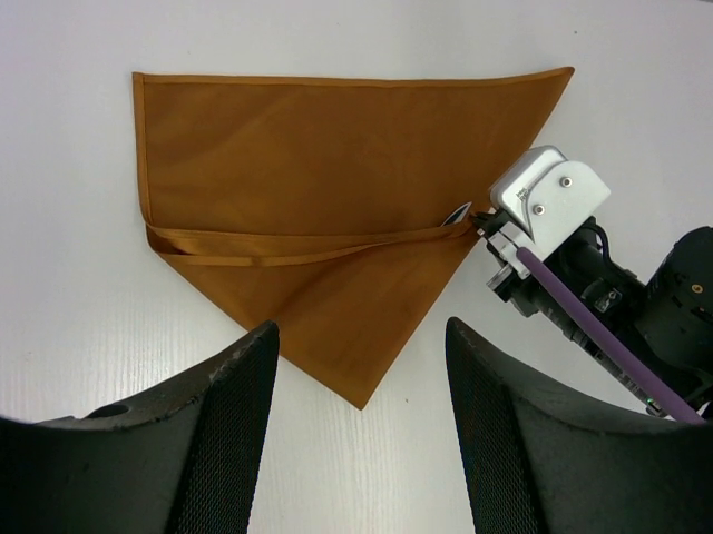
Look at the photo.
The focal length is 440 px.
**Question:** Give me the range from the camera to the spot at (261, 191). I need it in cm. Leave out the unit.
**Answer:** 40.2

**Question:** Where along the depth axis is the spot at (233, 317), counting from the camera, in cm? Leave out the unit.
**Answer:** 38.2

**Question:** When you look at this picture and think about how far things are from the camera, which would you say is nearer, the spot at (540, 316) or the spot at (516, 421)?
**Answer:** spot at (516, 421)

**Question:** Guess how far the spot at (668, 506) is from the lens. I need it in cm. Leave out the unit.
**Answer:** 4.3

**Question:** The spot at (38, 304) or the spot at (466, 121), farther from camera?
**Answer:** spot at (466, 121)

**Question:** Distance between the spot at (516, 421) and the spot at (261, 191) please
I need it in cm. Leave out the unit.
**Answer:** 36.0

